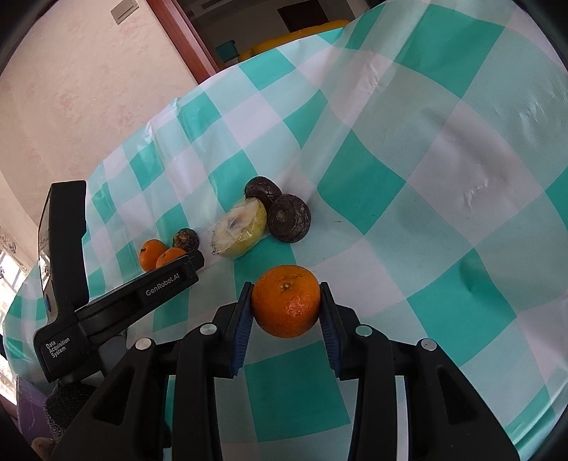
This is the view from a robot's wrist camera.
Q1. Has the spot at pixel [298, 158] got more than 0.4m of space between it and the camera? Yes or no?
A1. No

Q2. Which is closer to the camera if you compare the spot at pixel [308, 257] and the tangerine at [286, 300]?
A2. The tangerine at [286, 300]

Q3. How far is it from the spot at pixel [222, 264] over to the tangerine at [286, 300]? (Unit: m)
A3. 0.129m

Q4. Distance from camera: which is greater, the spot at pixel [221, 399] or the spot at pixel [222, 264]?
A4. The spot at pixel [222, 264]

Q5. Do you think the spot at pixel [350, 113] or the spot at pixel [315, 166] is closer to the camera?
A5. The spot at pixel [350, 113]

